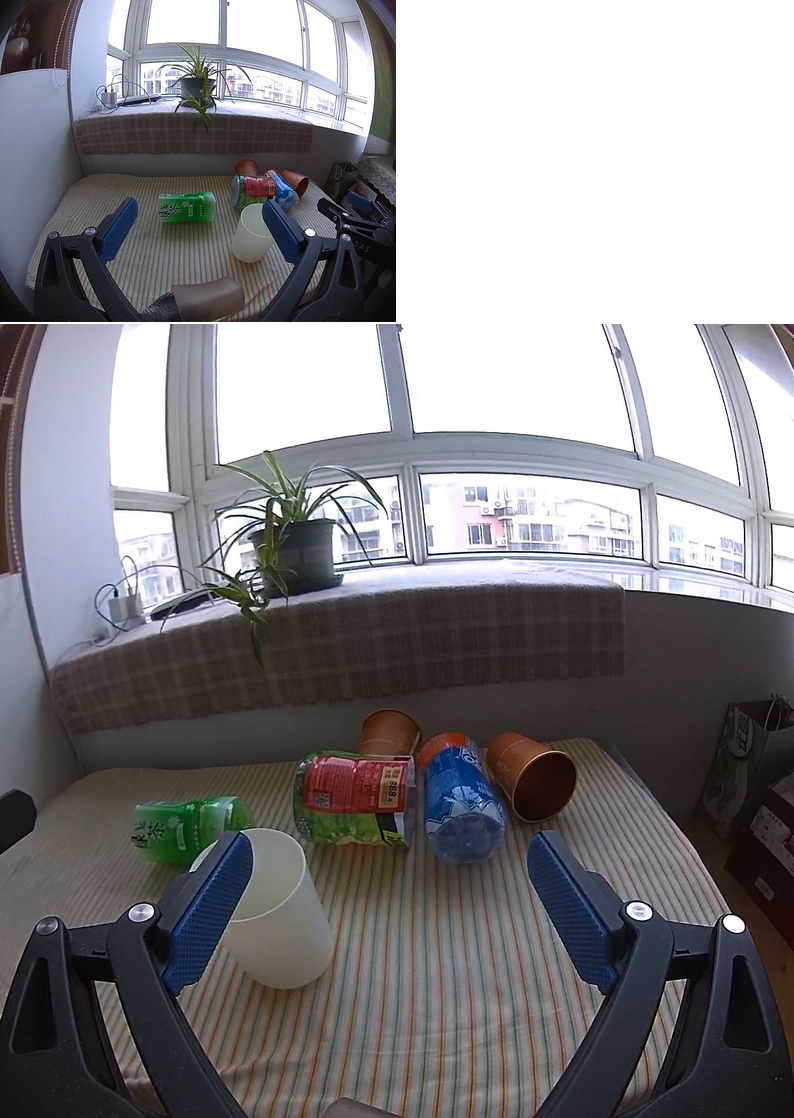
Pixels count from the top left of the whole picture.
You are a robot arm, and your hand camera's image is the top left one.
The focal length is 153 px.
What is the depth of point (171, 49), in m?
0.93
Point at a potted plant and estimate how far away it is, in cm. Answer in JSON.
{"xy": [195, 84], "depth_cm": 51.9}
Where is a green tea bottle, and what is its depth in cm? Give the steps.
Position in the image: (187, 208)
Edges: (157, 209), (216, 206)
Apparent size = sqrt((216 - 157)^2 + (209 - 206)^2) = 59 px
Actual size: about 11.5 cm
Distance = focal length * actual size / apparent size = 153 * 11.5 / 59 = 29.8 cm
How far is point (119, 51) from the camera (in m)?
0.69
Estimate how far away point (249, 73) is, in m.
1.10
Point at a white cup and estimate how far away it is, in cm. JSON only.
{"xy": [250, 235], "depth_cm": 18.8}
